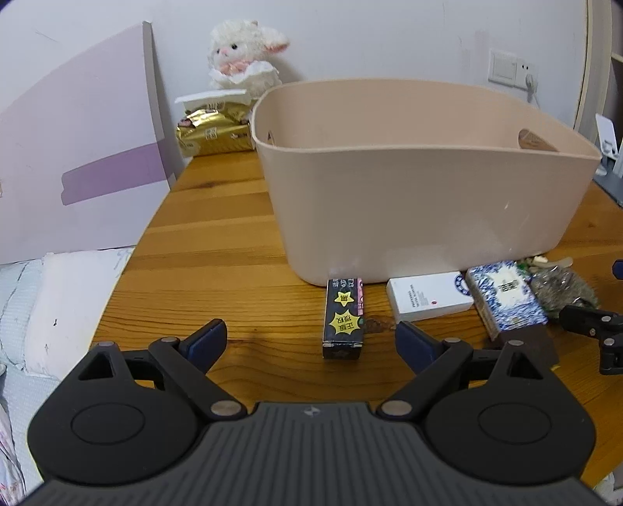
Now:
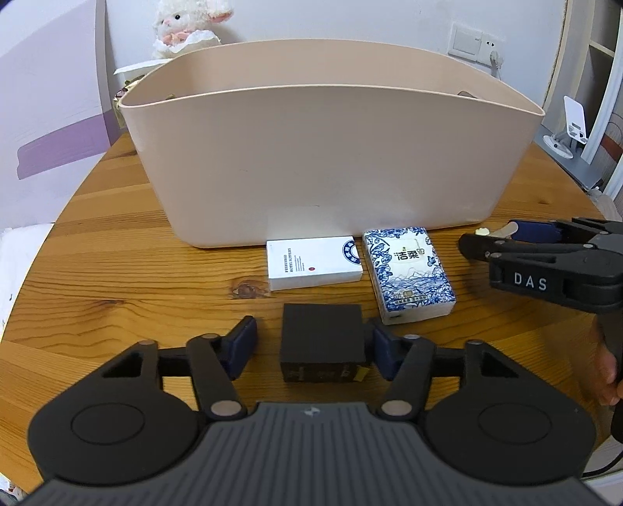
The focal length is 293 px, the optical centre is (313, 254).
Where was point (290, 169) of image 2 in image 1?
[429, 217]
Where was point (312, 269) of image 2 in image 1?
[434, 303]
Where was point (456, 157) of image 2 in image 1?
[544, 201]
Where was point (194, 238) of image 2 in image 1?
[320, 278]
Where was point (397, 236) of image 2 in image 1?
[496, 270]
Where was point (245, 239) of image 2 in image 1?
[365, 277]
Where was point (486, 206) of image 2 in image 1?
[557, 239]
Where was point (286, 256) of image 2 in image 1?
[411, 292]
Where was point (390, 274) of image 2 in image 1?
[499, 305]
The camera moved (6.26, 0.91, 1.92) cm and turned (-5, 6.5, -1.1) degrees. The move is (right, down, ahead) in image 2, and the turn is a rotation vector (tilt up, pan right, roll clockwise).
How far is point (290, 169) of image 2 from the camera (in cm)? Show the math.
Match in image 1: (429, 217)
Lens distortion: too large to triangulate
Depth ≈ 14.8 cm
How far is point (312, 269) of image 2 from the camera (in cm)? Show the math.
Match in image 1: (434, 303)
Lens distortion: too large to triangulate
Depth ≈ 18.0 cm
